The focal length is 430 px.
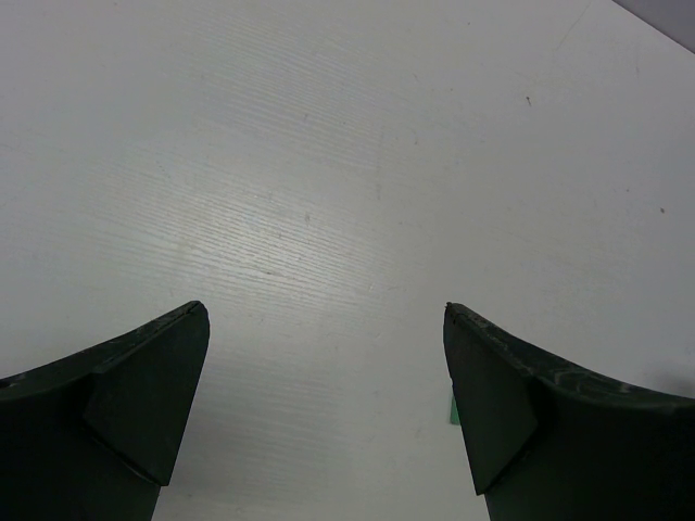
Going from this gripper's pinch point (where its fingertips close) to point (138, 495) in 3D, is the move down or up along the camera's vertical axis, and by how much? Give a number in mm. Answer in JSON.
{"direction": "down", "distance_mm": 37}

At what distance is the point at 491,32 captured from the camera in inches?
16.01

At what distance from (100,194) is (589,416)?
0.976ft

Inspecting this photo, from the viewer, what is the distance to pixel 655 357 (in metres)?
0.44

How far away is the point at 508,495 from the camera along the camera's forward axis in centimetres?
9.3

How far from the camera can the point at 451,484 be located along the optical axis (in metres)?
0.34

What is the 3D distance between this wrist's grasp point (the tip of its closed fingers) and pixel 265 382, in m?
0.17

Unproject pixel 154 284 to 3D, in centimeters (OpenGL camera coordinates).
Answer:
(-12.3, -1.4, -28.3)

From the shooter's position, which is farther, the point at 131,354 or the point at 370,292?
the point at 370,292

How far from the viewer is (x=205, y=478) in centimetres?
28.1

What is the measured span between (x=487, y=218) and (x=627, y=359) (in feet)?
0.69

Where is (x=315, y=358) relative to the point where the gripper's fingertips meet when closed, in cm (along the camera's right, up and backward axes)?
(-1.2, -5.3, -16.6)

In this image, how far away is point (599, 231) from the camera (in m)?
0.43

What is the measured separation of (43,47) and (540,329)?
17.43 inches

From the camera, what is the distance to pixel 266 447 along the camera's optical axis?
297 mm

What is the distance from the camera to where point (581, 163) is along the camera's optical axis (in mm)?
430

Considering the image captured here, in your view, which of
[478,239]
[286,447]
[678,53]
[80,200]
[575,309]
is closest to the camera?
[80,200]

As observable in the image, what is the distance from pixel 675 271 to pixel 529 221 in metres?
0.21

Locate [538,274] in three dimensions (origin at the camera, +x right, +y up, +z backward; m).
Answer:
(0.185, -0.009, -0.395)

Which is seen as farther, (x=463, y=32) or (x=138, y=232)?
(x=463, y=32)

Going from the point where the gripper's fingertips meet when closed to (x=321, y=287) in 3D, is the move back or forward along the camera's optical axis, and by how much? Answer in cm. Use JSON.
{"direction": "forward", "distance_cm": 17.3}

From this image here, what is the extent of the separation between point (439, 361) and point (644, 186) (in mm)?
319

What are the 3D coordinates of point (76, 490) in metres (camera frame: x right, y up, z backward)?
(-0.048, -0.041, -0.077)

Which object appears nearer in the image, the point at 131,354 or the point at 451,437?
the point at 131,354

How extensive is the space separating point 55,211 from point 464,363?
26.7 cm

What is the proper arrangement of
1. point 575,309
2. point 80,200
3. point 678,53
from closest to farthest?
1. point 80,200
2. point 575,309
3. point 678,53

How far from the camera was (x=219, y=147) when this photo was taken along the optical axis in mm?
307
